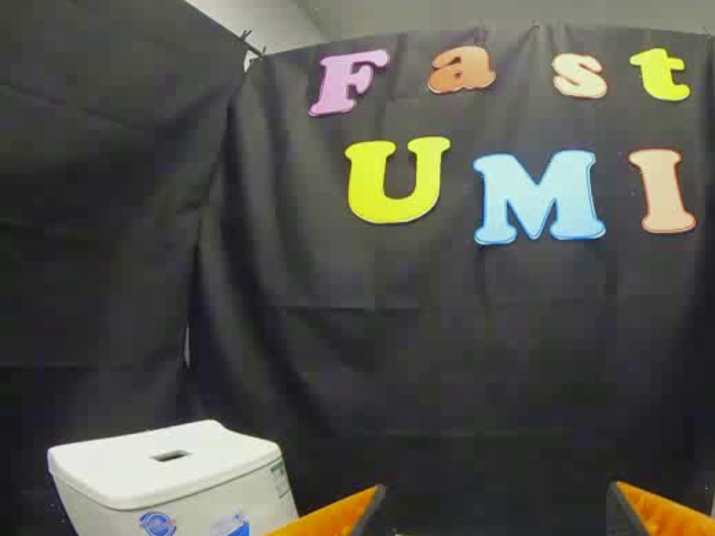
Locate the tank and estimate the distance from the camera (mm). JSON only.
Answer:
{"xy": [170, 491], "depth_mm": 502}

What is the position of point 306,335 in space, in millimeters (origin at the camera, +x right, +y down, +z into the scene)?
(-151, 214, 1276)

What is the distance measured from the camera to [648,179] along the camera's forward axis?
1.065 m

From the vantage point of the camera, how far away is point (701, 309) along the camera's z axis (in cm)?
95.8

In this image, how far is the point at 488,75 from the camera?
1.297 m

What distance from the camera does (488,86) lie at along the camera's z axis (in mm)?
1288

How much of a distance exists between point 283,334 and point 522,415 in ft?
2.356

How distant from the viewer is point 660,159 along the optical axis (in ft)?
3.484

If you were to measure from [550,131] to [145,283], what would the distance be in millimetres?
1289

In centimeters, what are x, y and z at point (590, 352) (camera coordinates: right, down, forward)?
(59.9, 25.3, 104.4)

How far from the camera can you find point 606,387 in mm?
1013

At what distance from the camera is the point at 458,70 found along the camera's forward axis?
1333 millimetres

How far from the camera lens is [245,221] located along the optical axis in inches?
54.14

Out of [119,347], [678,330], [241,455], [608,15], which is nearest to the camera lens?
[241,455]

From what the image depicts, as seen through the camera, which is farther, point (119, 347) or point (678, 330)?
point (119, 347)

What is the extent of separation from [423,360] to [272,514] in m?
0.657

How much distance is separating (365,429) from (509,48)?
143.7cm

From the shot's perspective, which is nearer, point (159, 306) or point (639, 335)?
point (639, 335)
